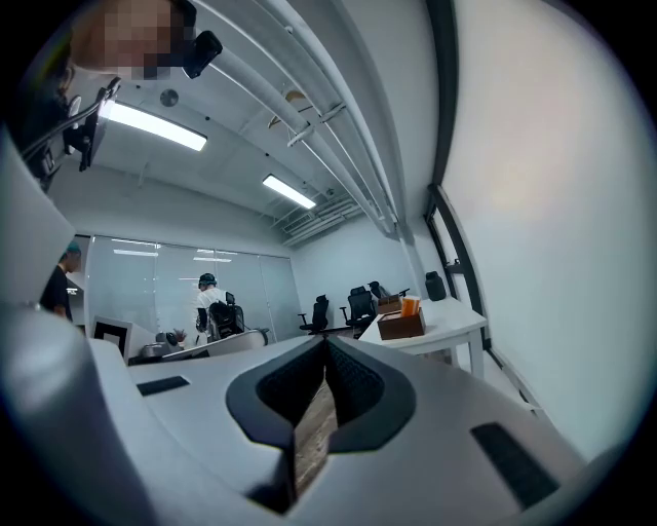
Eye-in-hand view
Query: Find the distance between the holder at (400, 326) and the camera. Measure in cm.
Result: Approximately 62.6 cm.
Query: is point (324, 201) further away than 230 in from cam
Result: Nope.
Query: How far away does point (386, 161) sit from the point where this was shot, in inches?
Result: Approximately 49.0 in.
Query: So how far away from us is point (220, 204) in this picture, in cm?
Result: Approximately 297.6 cm.
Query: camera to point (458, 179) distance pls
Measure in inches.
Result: Approximately 34.7 in.
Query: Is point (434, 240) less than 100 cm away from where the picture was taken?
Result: Nope.
